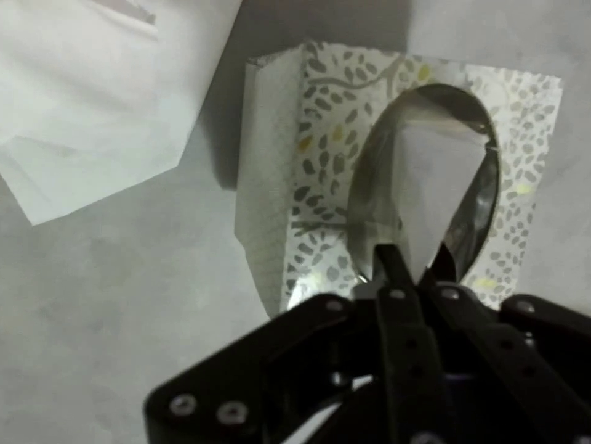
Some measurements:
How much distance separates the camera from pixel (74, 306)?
361 millimetres

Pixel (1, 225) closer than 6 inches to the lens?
No

